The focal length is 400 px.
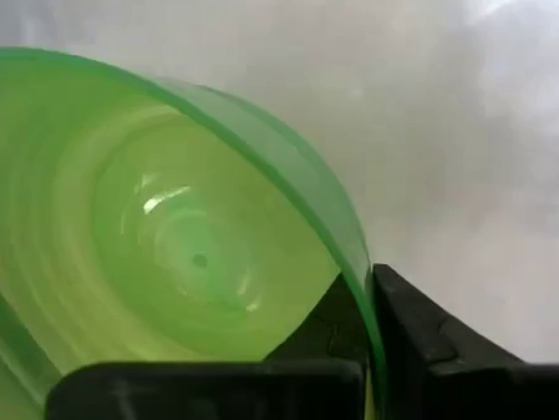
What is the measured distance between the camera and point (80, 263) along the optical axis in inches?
5.79

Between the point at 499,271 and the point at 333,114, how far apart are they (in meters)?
0.08

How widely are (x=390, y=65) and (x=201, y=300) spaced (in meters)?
0.10

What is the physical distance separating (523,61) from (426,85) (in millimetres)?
28

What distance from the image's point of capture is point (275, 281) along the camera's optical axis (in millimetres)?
136

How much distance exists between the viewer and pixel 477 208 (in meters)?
0.12

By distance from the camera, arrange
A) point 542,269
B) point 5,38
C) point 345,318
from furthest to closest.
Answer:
point 5,38 > point 542,269 > point 345,318

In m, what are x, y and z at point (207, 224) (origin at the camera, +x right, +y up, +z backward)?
(-0.024, -0.005, -0.138)

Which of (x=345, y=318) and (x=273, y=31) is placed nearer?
(x=345, y=318)

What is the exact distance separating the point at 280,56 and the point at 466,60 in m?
0.06

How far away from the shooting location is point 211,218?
0.450ft

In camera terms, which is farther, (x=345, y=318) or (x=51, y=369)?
(x=51, y=369)

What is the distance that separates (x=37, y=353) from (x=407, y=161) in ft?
0.45

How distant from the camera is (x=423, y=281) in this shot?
137 mm

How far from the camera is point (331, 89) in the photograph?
0.426ft

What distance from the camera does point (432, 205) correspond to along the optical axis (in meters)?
0.13

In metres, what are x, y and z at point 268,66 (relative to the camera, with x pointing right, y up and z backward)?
(-0.003, 0.048, -0.135)

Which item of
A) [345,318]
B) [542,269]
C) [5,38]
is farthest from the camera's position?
[5,38]

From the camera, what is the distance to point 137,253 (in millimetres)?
145

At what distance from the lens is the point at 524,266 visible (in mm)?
124

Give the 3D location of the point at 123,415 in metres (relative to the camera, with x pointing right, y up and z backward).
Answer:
(-0.013, -0.018, -0.036)

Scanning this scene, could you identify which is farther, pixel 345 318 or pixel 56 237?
pixel 56 237
